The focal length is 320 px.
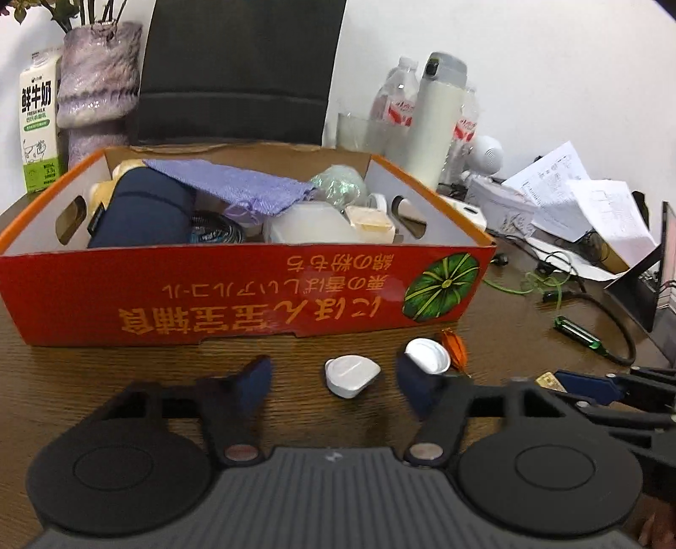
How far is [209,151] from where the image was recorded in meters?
0.303

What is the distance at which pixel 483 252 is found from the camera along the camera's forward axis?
19.4 centimetres

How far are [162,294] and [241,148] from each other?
0.232 metres

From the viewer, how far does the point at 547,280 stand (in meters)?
0.335

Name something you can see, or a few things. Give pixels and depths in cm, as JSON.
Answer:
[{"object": "small white sealed cup", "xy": [350, 375], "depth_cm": 16.3}, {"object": "red cardboard box", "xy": [236, 291], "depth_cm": 15.4}, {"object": "white bottle cap", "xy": [427, 355], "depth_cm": 18.8}]

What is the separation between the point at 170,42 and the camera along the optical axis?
26.6 centimetres

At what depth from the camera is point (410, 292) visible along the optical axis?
0.195 metres

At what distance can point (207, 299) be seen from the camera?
15.1 cm

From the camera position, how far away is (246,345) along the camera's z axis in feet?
0.595

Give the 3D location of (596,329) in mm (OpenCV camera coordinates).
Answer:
(300, 53, 268)

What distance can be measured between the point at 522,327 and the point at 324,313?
0.187 m

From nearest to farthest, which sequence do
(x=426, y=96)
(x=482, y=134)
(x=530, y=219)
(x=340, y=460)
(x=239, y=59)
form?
(x=340, y=460) < (x=239, y=59) < (x=426, y=96) < (x=530, y=219) < (x=482, y=134)

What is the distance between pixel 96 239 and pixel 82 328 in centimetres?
5.4

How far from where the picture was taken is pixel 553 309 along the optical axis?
28.1 centimetres

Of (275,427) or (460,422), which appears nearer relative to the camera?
(460,422)

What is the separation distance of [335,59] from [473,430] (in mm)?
529

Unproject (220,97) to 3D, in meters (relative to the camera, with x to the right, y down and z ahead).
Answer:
(-0.146, -0.235, 0.332)
